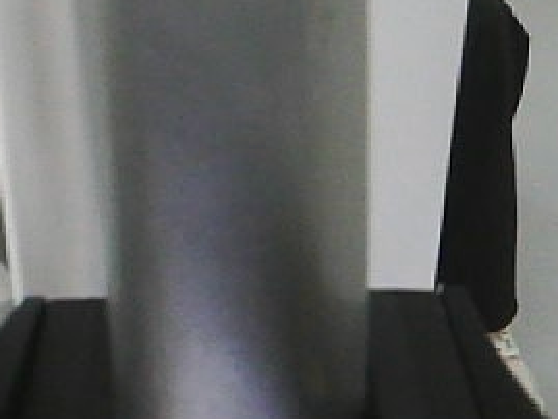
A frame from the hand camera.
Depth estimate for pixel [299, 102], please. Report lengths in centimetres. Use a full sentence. The camera is separated from pixel [299, 102] by 9.1 centimetres.
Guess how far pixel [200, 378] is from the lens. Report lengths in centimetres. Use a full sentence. The distance between the lens and pixel [200, 378] is 9.5 centimetres.
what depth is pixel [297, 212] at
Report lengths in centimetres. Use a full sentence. Pixel [297, 212] is at a depth of 9.4 centimetres.
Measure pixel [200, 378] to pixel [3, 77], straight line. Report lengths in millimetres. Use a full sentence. The segment joining pixel [200, 378] and pixel [3, 77] has a length of 48 millimetres.
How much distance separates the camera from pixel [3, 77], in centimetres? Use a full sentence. The distance between the lens and pixel [3, 77] is 12.0 centimetres.
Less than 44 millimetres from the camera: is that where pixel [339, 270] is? no
